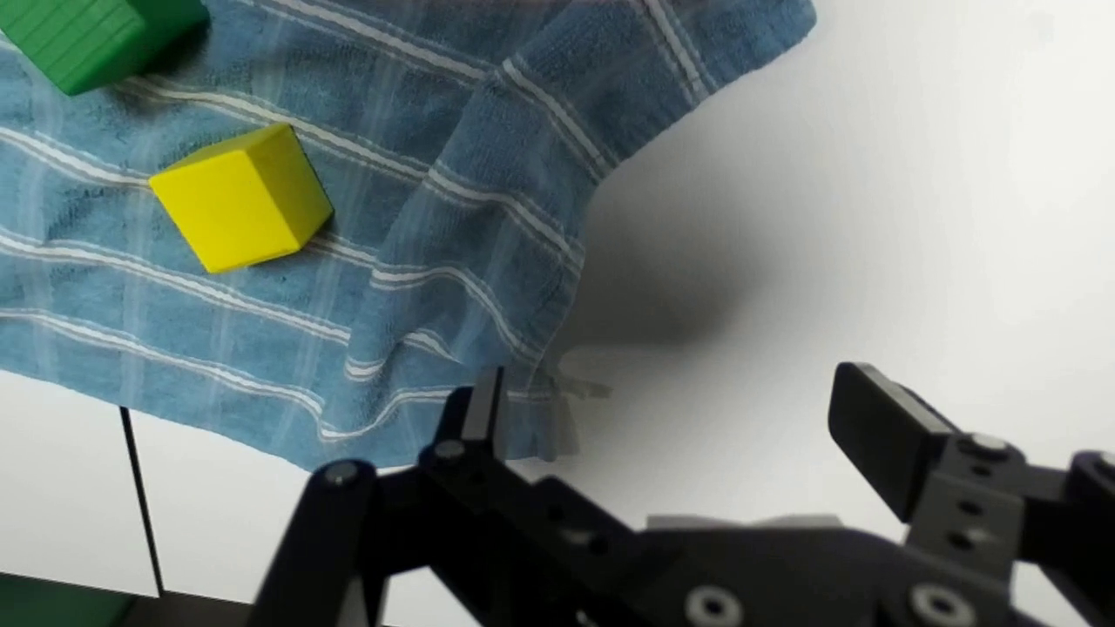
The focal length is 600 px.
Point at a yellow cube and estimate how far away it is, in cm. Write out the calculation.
Position in the image: (241, 194)
Opposite edges: (182, 233), (311, 168)
Size in the image = sqrt((311 - 182)**2 + (233 - 168)**2) = 144 px
Real size ~ 6.6 cm
Depth = focal length * real size / size in the image = 600 * 6.6 / 144 = 27.5 cm
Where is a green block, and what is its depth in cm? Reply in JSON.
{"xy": [91, 40], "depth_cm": 23.1}
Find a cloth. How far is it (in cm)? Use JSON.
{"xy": [466, 107], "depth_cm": 26.0}
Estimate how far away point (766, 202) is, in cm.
31.4
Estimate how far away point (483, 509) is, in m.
0.096
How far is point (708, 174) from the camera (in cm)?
30.7
